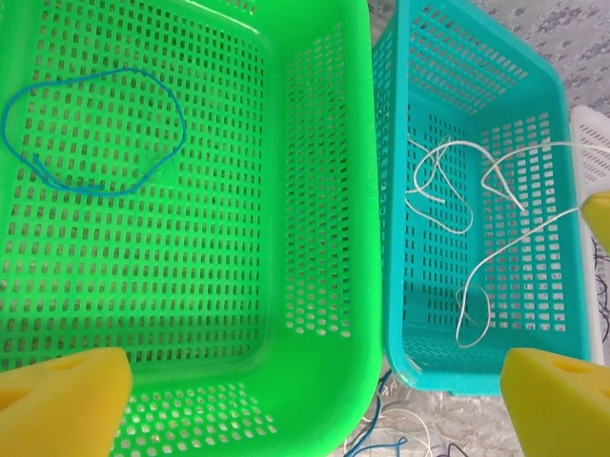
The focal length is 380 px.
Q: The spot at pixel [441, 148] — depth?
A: 45.4 cm
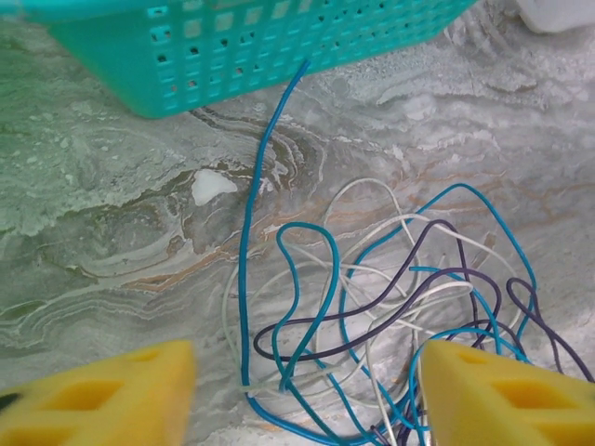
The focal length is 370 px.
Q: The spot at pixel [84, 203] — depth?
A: 16.6 cm
